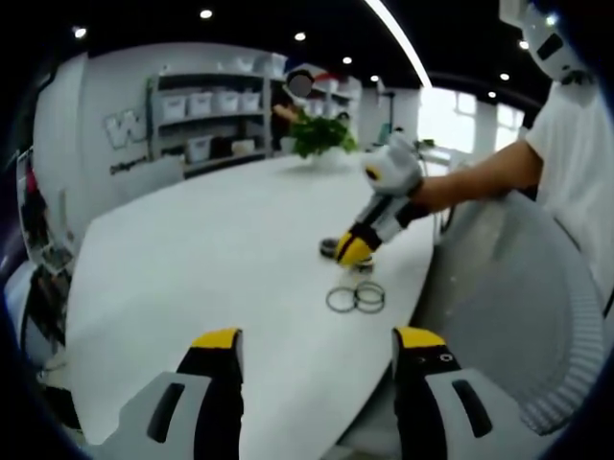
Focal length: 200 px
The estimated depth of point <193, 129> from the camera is 207 cm.
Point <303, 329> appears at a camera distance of 23 cm.
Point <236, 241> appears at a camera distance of 41 cm.
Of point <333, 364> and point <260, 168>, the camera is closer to point <333, 364>.
